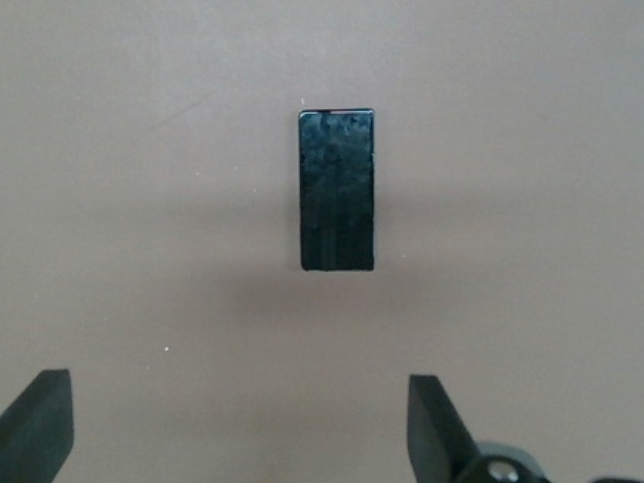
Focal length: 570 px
Query: Sideways, where's the phone compared to the fingertips in millimeters?
Result: Estimate: 67 millimeters to the right.
Query: how far do I still have to push forward to be even with the phone
[millimeters]
Result: Around 393 millimeters forward.
